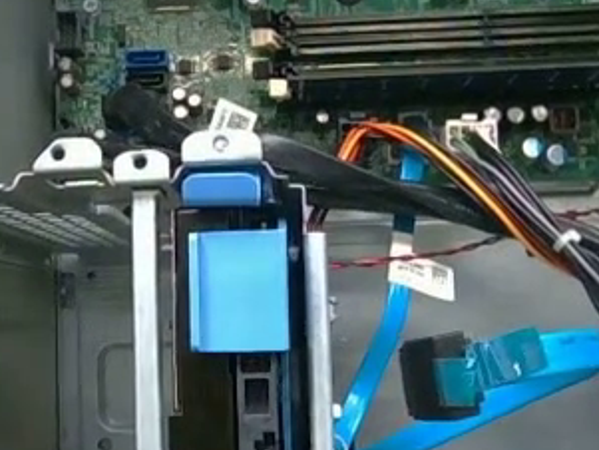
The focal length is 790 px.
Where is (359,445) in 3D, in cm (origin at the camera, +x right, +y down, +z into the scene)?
(2.4, 8.9, 31.8)

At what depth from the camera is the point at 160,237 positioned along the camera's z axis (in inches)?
6.96

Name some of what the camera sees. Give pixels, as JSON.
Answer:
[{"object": "blue cable", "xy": [496, 379]}]

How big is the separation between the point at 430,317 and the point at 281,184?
0.164 m

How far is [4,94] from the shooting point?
0.246 meters

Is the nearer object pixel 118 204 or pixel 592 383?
pixel 118 204

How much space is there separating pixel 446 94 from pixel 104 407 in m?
0.183

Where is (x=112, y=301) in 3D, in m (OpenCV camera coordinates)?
(-0.078, 0.032, 0.321)

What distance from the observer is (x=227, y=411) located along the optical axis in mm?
171

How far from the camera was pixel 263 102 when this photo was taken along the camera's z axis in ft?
1.040

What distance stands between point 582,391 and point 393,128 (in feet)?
0.447

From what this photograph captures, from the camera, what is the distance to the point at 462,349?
0.209 metres

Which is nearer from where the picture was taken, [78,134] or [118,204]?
[118,204]

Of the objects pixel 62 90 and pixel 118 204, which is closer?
pixel 118 204

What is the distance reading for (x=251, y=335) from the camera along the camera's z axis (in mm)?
168

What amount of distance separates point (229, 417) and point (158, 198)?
0.051 metres

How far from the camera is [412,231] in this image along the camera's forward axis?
0.982ft

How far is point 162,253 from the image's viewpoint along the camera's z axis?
17.6 cm
